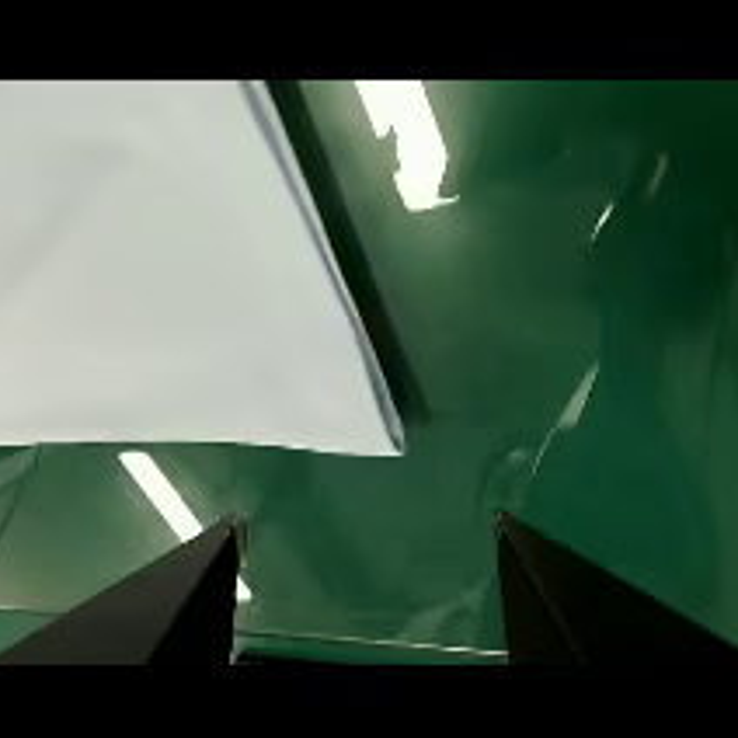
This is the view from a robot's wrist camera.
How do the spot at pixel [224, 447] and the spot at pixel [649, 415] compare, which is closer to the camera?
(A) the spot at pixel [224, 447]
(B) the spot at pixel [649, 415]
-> B
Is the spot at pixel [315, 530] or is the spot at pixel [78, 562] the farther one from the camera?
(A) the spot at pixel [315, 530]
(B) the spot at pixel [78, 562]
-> B
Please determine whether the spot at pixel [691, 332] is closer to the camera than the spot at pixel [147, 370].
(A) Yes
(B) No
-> A
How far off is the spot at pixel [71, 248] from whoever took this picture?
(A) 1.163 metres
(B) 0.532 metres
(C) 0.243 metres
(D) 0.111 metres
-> C
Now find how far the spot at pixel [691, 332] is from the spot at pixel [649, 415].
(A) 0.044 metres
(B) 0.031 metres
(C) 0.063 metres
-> B
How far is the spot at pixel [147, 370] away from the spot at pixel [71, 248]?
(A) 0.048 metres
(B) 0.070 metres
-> A
